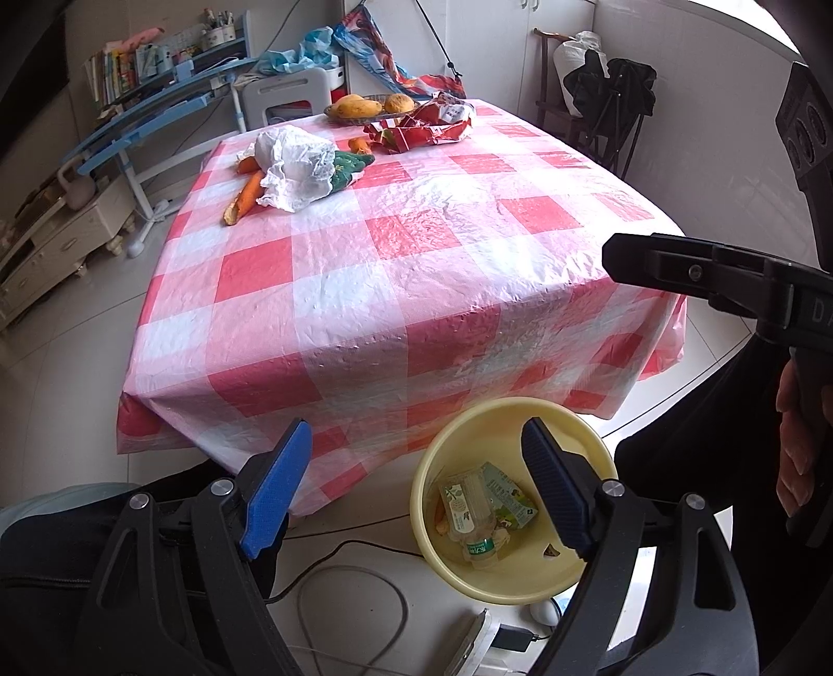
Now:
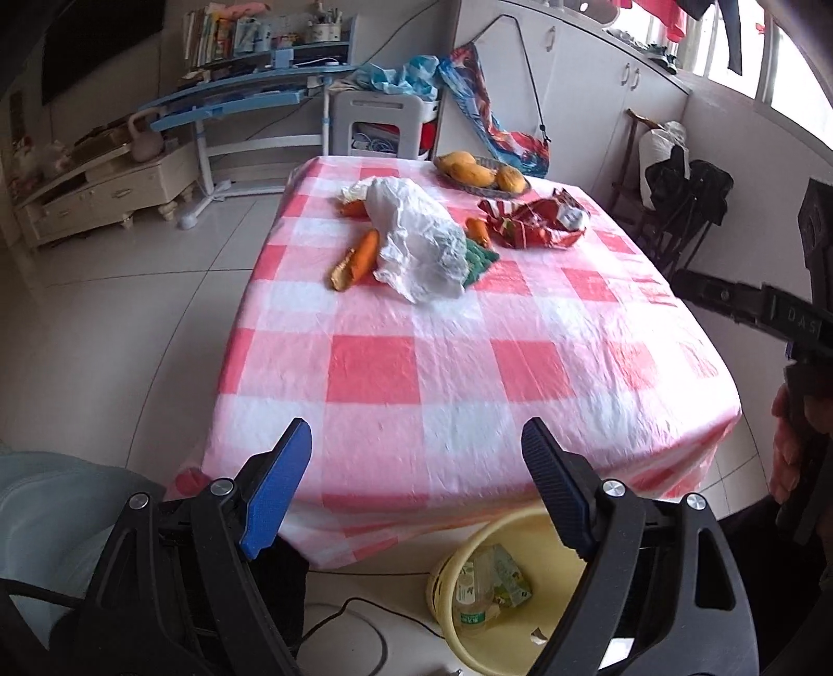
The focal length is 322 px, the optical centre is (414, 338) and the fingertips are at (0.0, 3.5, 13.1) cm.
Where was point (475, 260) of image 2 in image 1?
[345, 163]
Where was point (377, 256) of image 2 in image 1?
[259, 187]
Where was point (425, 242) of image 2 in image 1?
[302, 165]
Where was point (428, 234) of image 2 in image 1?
[304, 158]
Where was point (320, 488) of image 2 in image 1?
[205, 370]
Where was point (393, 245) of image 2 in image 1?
[271, 174]
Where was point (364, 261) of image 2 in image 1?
[249, 195]
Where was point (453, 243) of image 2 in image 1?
[323, 156]
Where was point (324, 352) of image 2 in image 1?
[215, 270]
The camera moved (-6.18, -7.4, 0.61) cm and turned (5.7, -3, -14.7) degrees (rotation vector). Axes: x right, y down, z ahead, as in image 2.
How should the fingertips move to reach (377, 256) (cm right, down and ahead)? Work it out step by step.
Same point in image 1: (259, 187)
Lens distortion: too large to triangulate
Depth ≈ 26.2 cm
Right of the camera ≈ -3.0 cm
Down from the camera ≈ -6.9 cm
From the fingertips = (right, down, depth) - fingertips = (-3.0, -6.9, 26.2) - (0.0, 3.5, 13.1) = (-3.0, -10.4, 13.1) cm
If I closed now, would that point be between the fingertips? no
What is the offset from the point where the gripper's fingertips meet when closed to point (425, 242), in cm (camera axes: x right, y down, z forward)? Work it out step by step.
Same point in image 1: (302, 165)
Lens distortion: too large to triangulate
Depth ≈ 27.2 cm
Right of the camera ≈ 1.0 cm
Down from the camera ≈ -8.4 cm
From the fingertips = (right, down, depth) - fingertips = (1.0, -8.4, 27.2) - (0.0, 3.5, 13.1) = (1.0, -11.9, 14.1) cm
If I closed now, would that point be between the fingertips? no
